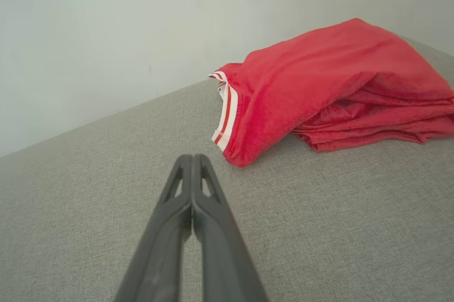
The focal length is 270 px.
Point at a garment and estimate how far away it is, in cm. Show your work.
Location: (339, 87)
Edge pixels: (223, 102), (438, 74)
Apparent span = √((438 - 223)² + (102 - 74)²) = 217 px
True span ≈ 19.1 cm
Distance from the camera = focal length × true span / apparent span = 270 × 19.1 / 217 = 23.8 cm
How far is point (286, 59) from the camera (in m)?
0.280
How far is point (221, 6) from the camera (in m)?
0.544
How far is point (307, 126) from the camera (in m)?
0.242
